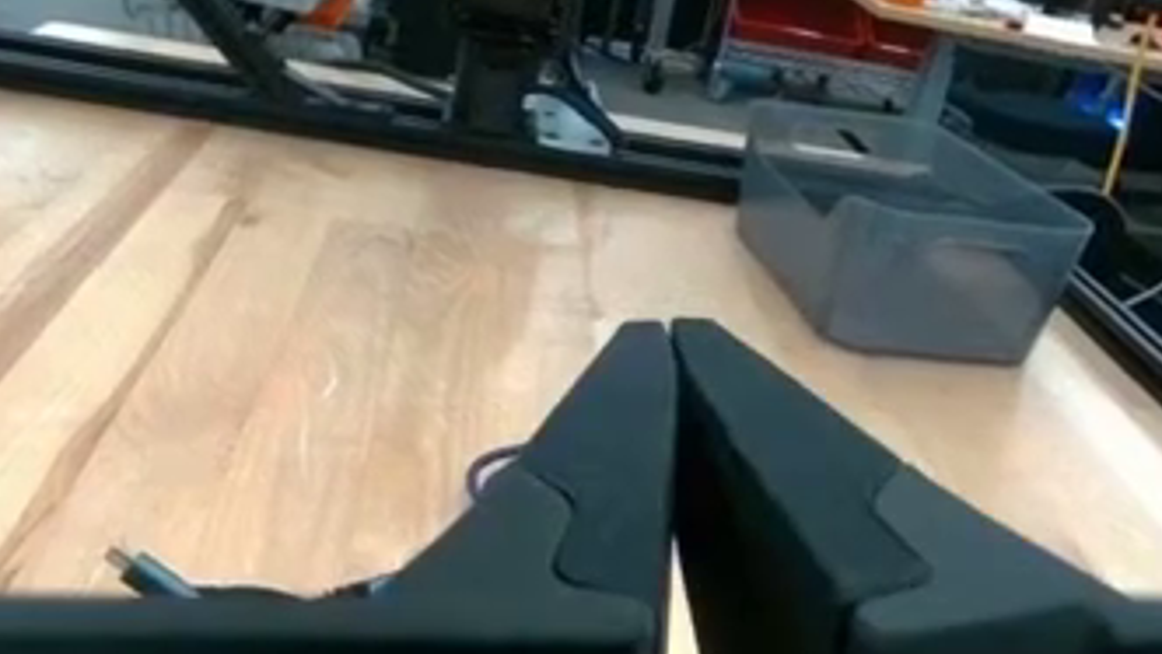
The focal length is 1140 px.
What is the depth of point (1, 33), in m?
0.757
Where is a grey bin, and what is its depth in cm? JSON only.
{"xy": [915, 246], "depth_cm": 55.3}
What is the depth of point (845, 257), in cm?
56.1
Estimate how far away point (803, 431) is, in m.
0.079
